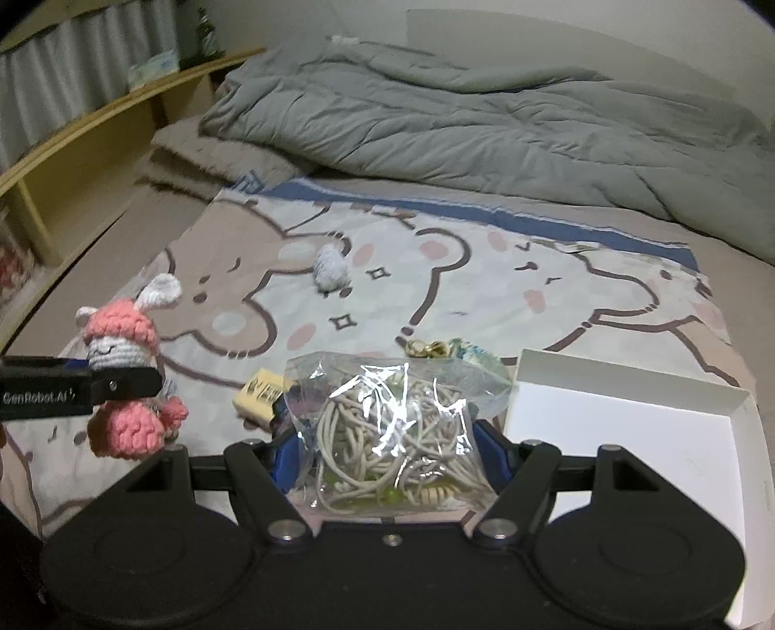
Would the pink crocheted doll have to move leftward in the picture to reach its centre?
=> No
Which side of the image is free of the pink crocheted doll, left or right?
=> Right
